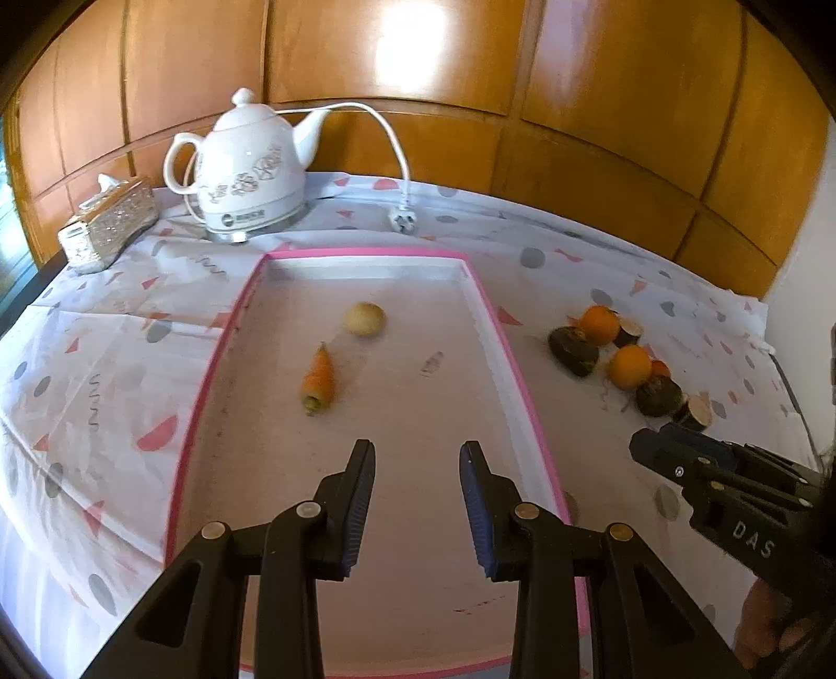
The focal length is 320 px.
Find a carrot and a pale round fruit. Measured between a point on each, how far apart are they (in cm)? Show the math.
Carrot: pixel (318, 378), depth: about 18.1 cm
Pale round fruit: pixel (364, 318), depth: about 23.0 cm
Difference in the image plane: about 4.6 cm
Depth difference = 23.0 - 18.1 = 4.9 cm
Total distance = sqrt(difference in the image plane^2 + depth difference^2) = sqrt(4.6^2 + 4.9^2) = 6.7 cm
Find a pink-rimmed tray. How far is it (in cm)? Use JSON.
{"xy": [470, 348], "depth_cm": 23.8}
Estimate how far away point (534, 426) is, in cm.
16.5
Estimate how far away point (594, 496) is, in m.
0.169
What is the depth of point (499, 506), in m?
0.080
